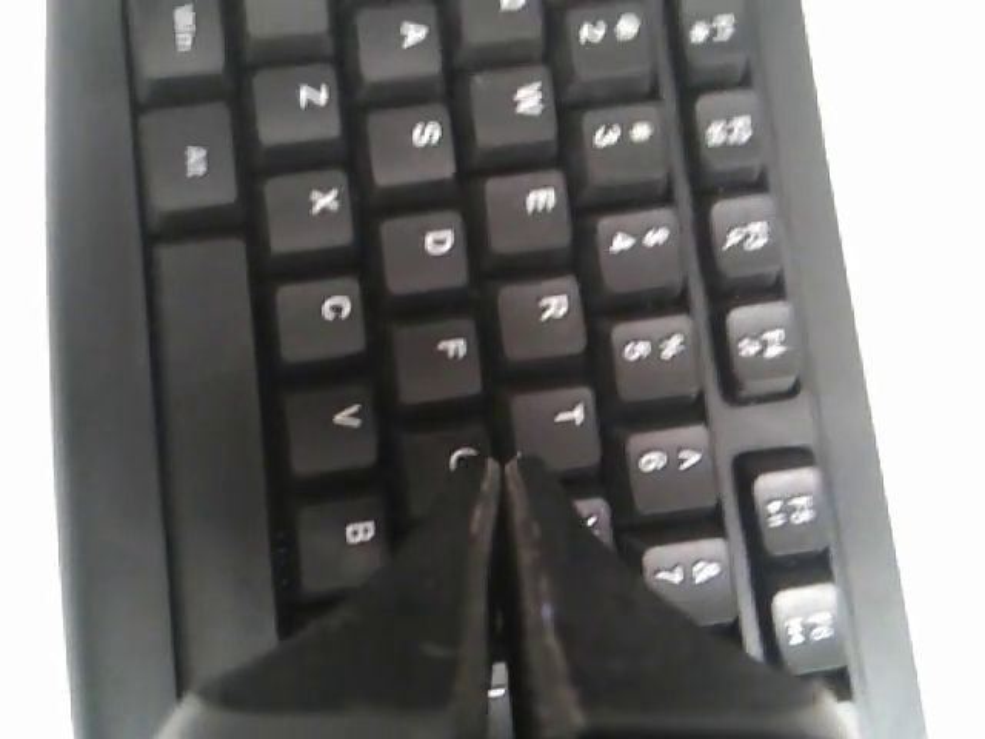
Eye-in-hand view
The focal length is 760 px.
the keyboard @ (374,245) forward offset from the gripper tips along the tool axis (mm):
31
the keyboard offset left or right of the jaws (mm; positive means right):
-22
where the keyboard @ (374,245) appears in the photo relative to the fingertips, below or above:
above
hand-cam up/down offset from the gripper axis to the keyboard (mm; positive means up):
42
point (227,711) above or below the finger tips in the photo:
below
